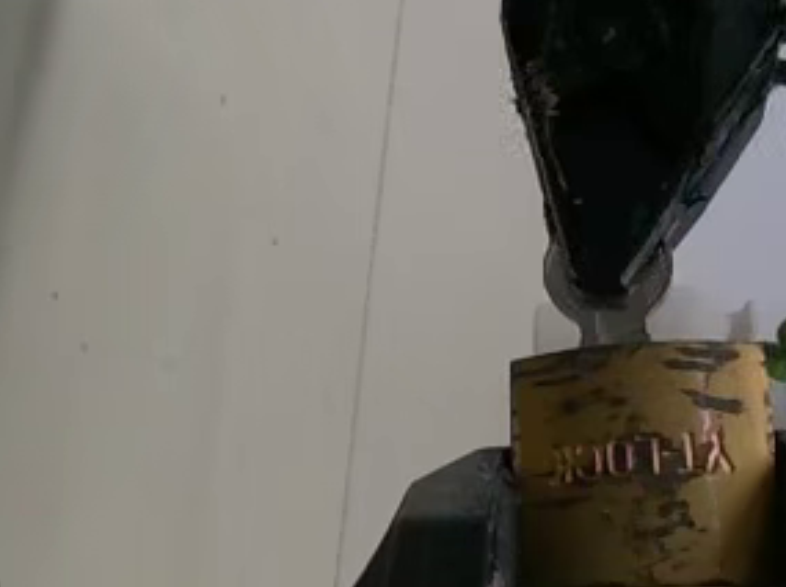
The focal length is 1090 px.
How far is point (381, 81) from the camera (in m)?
0.450
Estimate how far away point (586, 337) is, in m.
0.109
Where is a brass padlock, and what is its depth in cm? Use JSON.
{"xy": [643, 472], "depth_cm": 9.6}
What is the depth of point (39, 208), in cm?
23.8
